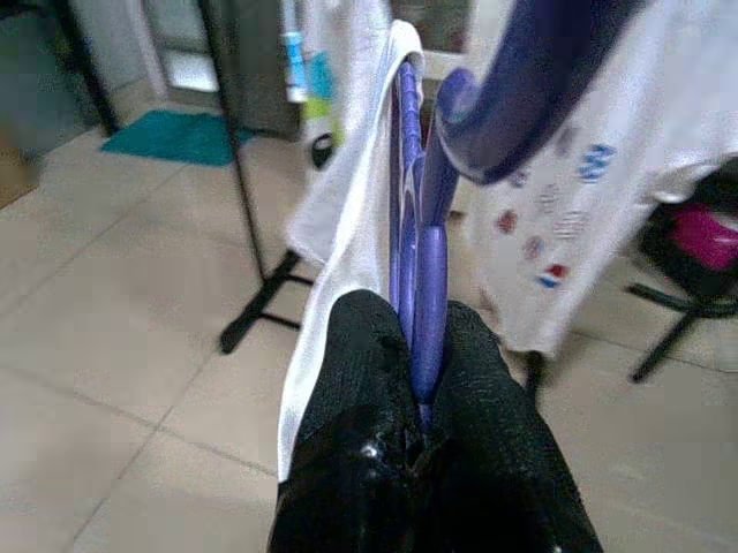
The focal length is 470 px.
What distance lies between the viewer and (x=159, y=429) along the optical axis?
0.875m

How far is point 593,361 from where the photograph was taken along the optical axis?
0.978 meters

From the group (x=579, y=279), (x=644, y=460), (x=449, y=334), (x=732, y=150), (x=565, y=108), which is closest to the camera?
(x=565, y=108)

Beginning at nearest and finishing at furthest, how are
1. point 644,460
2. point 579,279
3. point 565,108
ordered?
1. point 565,108
2. point 579,279
3. point 644,460

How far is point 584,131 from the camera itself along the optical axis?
1.856 feet

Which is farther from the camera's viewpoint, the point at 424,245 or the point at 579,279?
the point at 579,279

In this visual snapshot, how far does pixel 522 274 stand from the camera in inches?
28.92

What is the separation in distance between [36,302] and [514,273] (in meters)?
1.090

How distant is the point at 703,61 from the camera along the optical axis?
1.440ft

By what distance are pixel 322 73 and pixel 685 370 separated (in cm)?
92.3

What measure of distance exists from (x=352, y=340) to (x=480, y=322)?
2.5 centimetres

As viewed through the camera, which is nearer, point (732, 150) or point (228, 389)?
point (732, 150)

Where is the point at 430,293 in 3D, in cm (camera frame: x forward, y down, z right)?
(7.5, 0.3, 1.0)

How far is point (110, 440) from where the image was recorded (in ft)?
2.836

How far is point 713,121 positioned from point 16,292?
1.389 metres

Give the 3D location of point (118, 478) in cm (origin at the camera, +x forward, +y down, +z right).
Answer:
(82.0, 36.5, -44.9)

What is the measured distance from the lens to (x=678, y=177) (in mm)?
492

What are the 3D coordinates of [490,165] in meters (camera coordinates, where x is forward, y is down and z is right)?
(0.062, -0.015, 0.016)

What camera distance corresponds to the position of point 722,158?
18.11 inches

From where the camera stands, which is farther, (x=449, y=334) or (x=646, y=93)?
(x=646, y=93)

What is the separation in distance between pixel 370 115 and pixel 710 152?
1.509 feet

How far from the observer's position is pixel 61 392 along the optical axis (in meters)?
0.931

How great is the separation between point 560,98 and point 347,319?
46 millimetres
